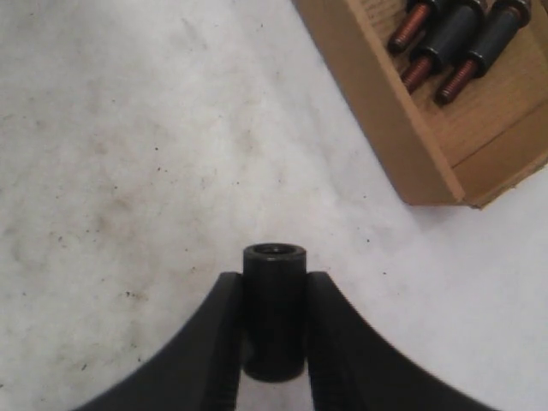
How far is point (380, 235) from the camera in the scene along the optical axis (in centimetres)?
20.3

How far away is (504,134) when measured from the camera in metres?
0.220

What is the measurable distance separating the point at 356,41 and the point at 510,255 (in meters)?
0.143

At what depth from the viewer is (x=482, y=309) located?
8.56 inches

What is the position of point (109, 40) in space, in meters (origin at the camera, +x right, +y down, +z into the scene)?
(-0.068, -0.059, 0.172)

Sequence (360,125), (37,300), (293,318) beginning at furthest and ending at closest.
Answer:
(360,125) → (37,300) → (293,318)

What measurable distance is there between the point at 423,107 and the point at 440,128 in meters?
0.014

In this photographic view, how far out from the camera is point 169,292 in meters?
0.171

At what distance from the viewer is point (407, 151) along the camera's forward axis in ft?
0.591

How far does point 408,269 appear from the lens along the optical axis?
0.206 meters

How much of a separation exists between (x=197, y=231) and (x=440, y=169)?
0.103 meters

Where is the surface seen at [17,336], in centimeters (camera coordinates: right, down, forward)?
(-9.4, 5.5, 15.4)

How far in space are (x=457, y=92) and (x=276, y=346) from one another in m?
0.164

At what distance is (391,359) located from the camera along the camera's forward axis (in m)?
0.075

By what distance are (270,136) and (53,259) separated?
100mm

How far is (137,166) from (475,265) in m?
0.174

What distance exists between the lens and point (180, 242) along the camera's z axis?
174 millimetres

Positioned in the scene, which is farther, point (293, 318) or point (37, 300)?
point (37, 300)

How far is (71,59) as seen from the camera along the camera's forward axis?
0.549 feet

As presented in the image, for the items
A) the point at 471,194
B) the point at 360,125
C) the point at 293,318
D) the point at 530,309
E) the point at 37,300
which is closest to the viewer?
the point at 293,318

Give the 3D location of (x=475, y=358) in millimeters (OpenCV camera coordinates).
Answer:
(101, 87, 214)

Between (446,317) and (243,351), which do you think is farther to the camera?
(446,317)

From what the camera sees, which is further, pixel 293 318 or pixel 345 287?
pixel 345 287
